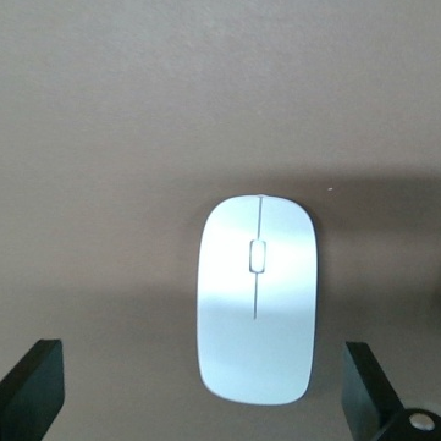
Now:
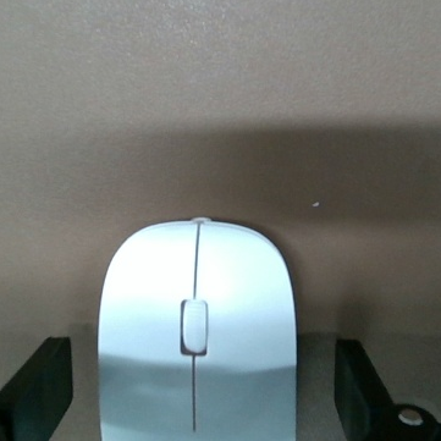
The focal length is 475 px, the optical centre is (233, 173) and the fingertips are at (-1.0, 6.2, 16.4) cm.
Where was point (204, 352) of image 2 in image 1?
[263, 271]
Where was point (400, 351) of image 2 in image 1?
[379, 302]
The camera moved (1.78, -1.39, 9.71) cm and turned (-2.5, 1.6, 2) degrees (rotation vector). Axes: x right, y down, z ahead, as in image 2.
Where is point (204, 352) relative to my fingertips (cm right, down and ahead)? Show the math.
Match in image 1: (263, 271)
Lens distortion: small
Without the rotation = (263, 271) rotated by (2.5, -1.6, -2) degrees = (253, 249)
Disparity in y = 249 − 352 = -103 px
Pixels from centre = 249 − 173 = 76 px
Depth = (focal length × move down − pixels from centre × move ahead) / disparity = (475 × (-1.39) − 76 × 9.71) / (-103) = (-660.25 − 737.96) / (-103) = -1398.21 / (-103) = 13.6 cm
Right of the camera = (x − centre x) × depth / focal length = (204 − 233) × 13.6 / 475 = -0.8 cm
Down from the camera = (y − centre y) × depth / focal length = (352 − 173) × 13.6 / 475 = 5.1 cm
Offset = (right, down, depth) − fingertips = (-0.8, 5.1, 13.6) − (-1.0, 6.2, 16.4) = (0.2, -1.1, -2.8) cm
Is that point where the fingertips would close? maybe
